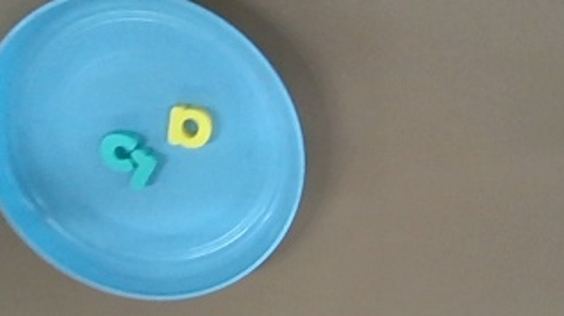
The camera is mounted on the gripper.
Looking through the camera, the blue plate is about 402 millimetres away.
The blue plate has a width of 197 millimetres.
